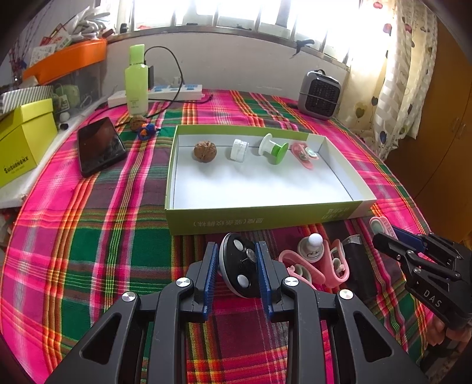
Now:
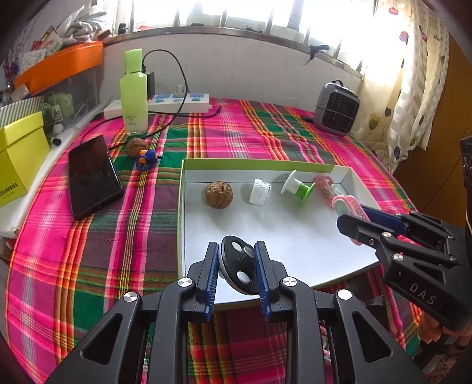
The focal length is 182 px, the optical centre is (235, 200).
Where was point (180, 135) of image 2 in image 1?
[175, 115]
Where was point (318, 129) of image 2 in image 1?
[302, 114]
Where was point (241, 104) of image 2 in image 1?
[231, 93]
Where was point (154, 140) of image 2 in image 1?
[153, 120]
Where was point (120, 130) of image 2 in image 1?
[123, 114]
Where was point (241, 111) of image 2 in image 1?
[230, 99]
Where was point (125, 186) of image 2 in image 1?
[128, 151]
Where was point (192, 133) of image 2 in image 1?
[186, 114]
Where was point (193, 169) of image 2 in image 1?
[185, 134]
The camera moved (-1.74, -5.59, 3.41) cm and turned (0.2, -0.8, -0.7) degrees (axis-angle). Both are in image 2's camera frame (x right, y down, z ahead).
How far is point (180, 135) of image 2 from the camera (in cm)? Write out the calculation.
Match in image 1: (175, 115)
Lens distortion: too large to triangulate
Estimated depth ≈ 28.2 cm
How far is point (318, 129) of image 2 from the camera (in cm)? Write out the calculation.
Match in image 1: (302, 114)
Lens distortion: too large to triangulate
Estimated depth ≈ 41.3 cm
